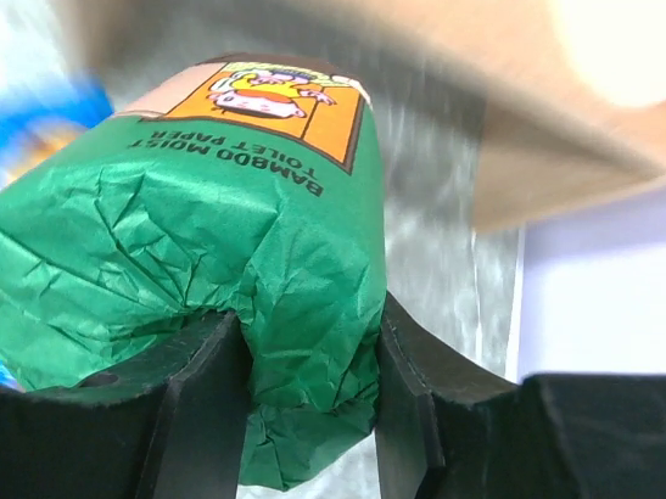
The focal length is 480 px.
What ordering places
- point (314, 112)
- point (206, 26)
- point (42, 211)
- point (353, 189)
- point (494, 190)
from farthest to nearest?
point (494, 190)
point (206, 26)
point (314, 112)
point (353, 189)
point (42, 211)

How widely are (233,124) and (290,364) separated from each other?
0.062 meters

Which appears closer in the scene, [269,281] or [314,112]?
[269,281]

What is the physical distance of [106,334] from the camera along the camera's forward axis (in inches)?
4.28

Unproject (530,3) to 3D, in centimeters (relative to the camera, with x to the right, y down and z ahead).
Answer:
(11.1, -13.9, 26.5)

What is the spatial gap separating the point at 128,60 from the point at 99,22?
1.88 inches

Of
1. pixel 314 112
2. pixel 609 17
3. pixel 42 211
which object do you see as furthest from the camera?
pixel 609 17

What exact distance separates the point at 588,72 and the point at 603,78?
10mm

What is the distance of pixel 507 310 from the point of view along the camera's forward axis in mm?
499

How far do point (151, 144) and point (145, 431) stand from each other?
70mm

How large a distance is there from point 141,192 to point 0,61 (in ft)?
1.128

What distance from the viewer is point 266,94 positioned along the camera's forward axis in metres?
0.145

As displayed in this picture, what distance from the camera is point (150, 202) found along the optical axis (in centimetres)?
9.9

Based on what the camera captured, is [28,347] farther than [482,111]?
No

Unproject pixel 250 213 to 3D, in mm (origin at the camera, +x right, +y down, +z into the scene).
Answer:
(-17, -7, 99)

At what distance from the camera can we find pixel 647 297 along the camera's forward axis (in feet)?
1.374

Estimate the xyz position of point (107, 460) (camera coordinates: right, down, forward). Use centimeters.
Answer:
(-2.6, 2.4, 5.4)

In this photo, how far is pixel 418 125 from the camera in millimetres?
488

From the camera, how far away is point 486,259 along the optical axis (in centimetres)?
49.8

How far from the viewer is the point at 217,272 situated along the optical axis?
0.105 meters

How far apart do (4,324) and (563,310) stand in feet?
1.642

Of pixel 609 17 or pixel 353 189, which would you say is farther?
pixel 609 17

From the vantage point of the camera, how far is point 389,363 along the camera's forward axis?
0.086 metres
